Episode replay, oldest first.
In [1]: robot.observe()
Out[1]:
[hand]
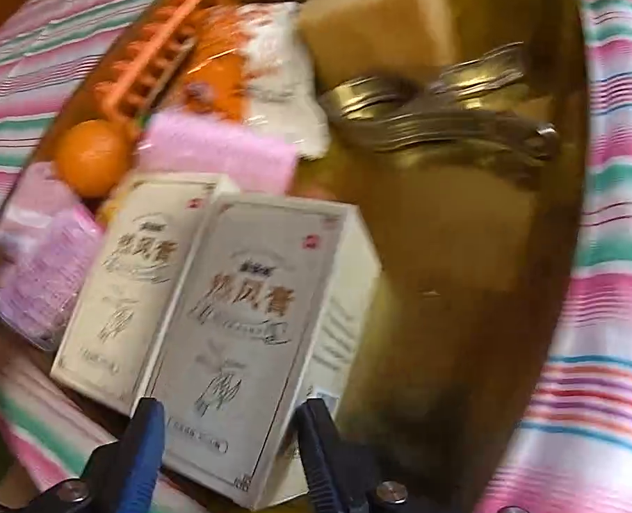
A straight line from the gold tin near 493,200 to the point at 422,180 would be 3.6 cm long.
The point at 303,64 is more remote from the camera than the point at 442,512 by 12.7 cm.
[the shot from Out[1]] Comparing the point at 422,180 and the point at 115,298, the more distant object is the point at 422,180.
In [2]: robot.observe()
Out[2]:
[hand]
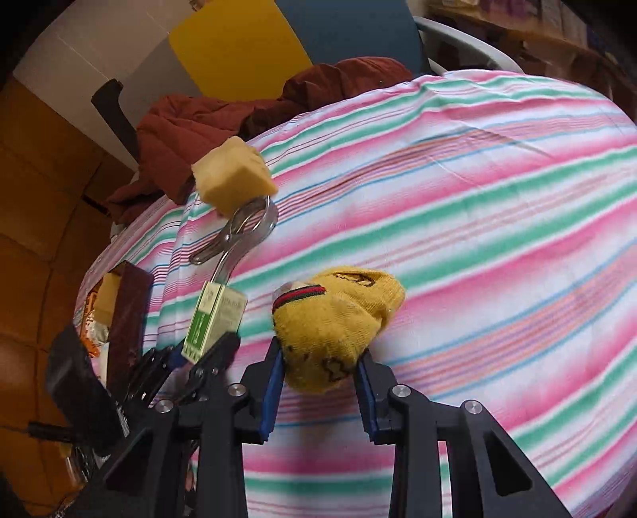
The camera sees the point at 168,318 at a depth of 24.2 cm.
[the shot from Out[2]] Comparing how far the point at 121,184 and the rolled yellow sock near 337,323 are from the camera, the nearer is the rolled yellow sock near 337,323.
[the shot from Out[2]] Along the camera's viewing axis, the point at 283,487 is 13.3 cm out.
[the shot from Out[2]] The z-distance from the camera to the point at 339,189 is 21.6 cm.
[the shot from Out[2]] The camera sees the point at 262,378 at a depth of 8.8 cm.
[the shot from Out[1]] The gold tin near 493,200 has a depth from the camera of 18.8 cm.
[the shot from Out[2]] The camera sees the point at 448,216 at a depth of 16.5 cm.
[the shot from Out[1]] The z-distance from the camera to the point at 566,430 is 13.8 cm.
